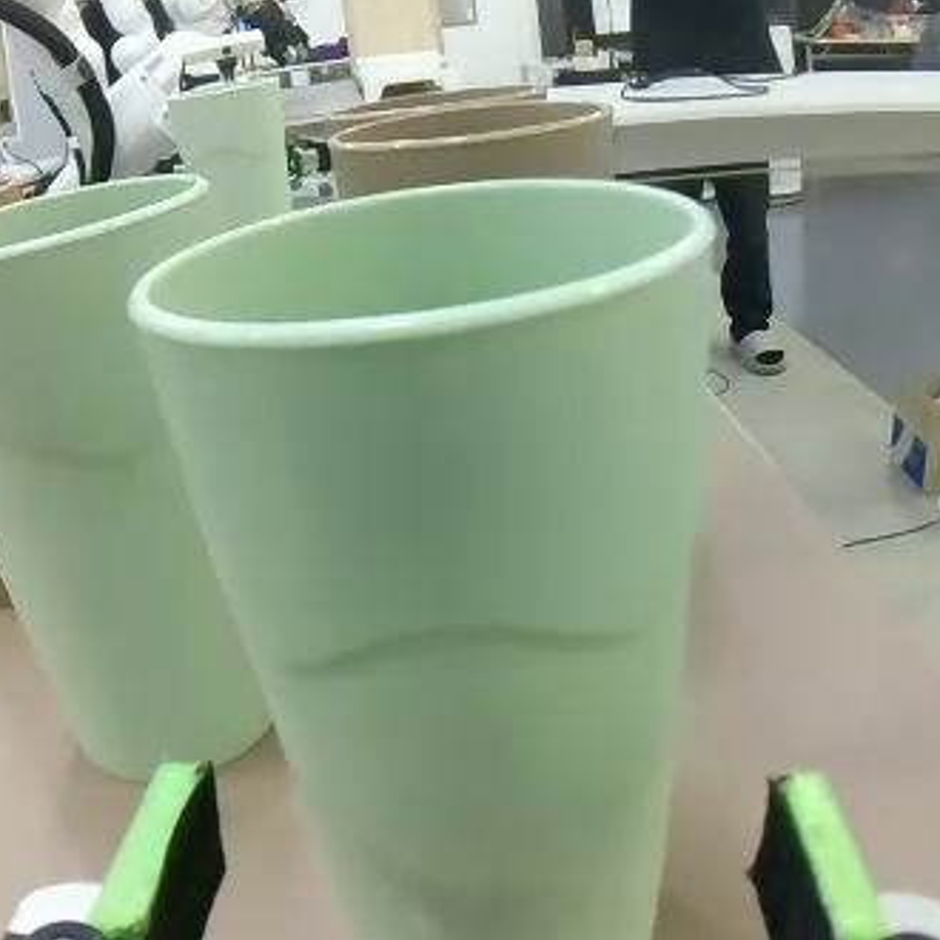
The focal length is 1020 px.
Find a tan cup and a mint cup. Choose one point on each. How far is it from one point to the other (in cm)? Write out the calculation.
Tan cup: at (539, 141), depth ≈ 26.7 cm
Mint cup: at (431, 397), depth ≈ 11.8 cm
Difference across the image ≈ 8.8 cm
Depth difference = 26.7 − 11.8 = 14.9 cm
Total distance = √(difference across the image² + depth difference²) = √(8.8² + 14.9²) = 17.3 cm
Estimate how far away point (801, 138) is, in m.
1.648
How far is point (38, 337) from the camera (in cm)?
21.6
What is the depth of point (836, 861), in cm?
10.3
